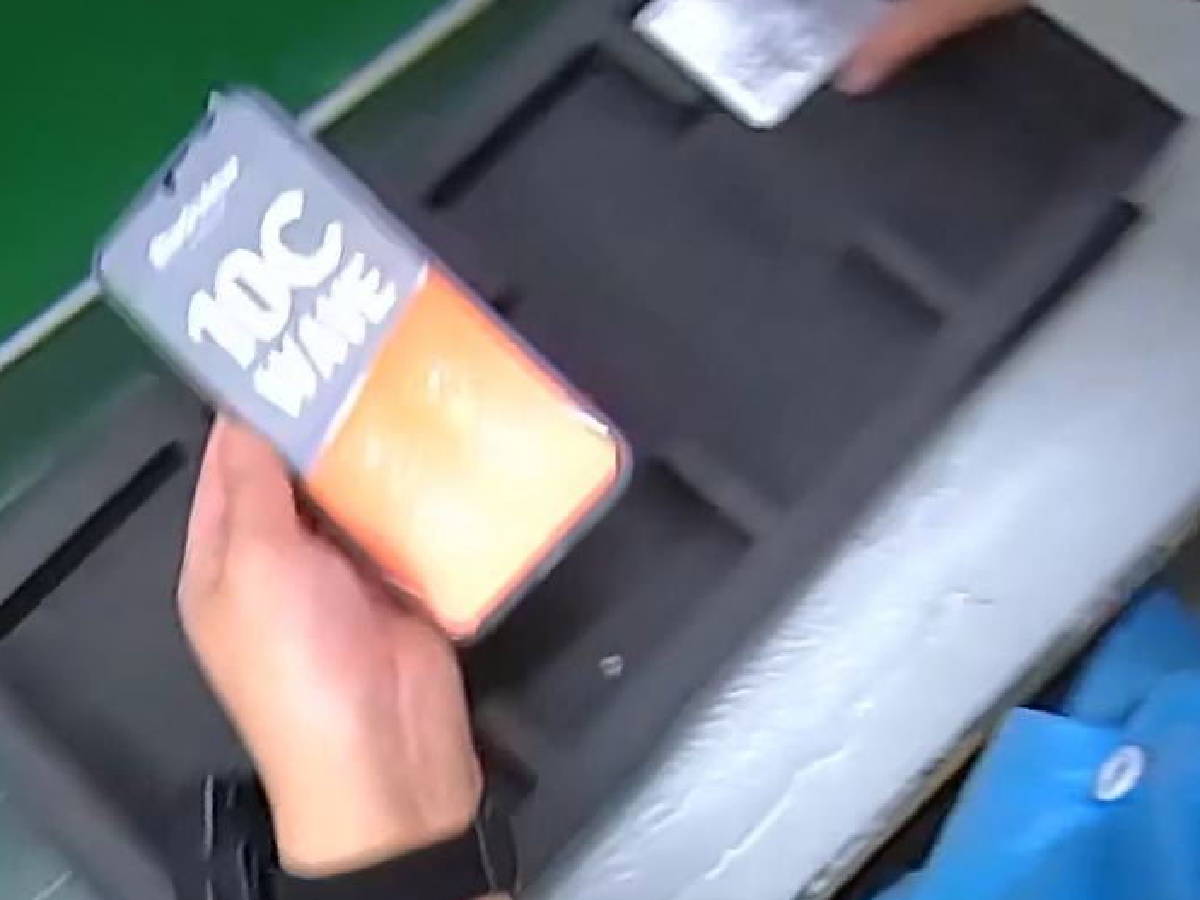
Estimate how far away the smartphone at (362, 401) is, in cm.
35.6
